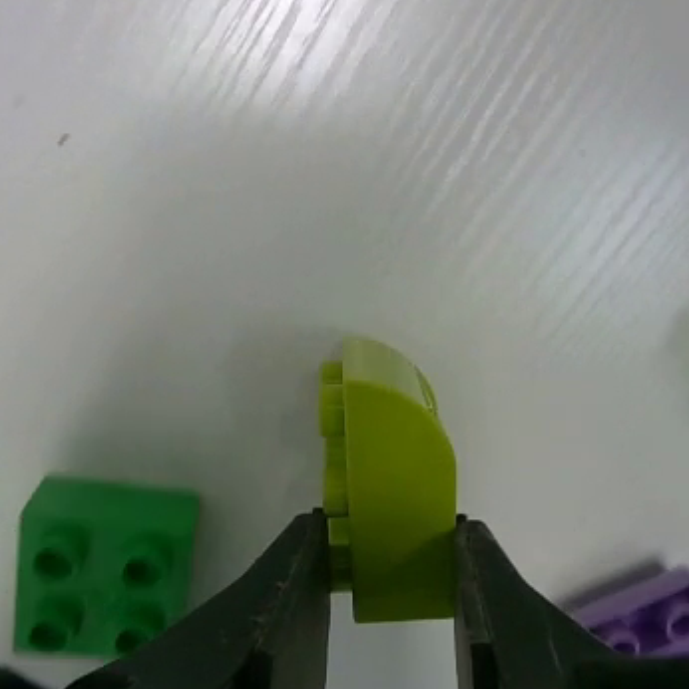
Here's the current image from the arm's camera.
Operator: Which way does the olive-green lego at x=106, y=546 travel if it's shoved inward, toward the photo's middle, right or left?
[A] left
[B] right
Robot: [B] right
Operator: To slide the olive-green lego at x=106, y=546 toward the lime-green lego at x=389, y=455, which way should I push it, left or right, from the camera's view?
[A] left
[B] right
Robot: [B] right
